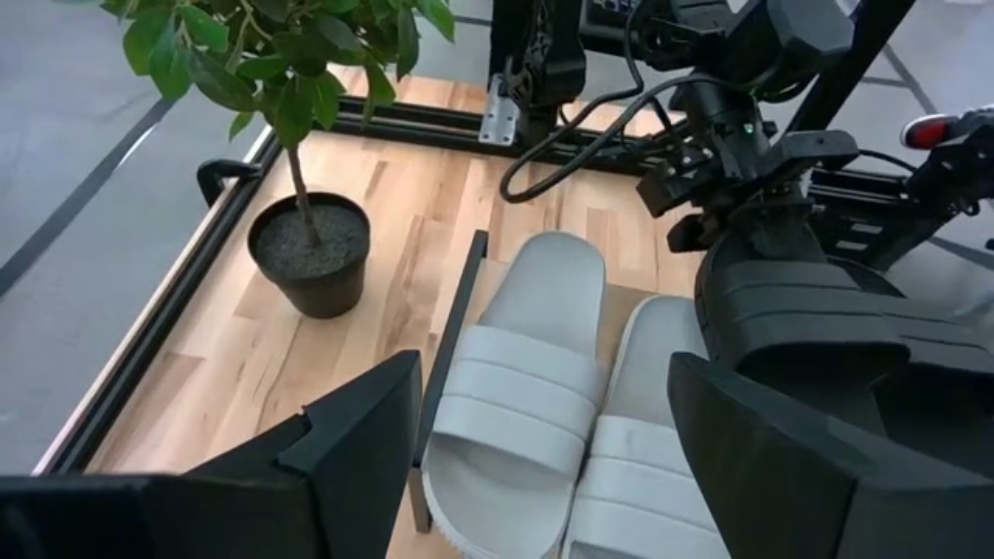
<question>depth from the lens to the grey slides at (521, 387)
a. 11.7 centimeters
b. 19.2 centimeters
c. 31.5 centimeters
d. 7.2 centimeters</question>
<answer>c</answer>
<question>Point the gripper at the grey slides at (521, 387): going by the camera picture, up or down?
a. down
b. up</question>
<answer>a</answer>
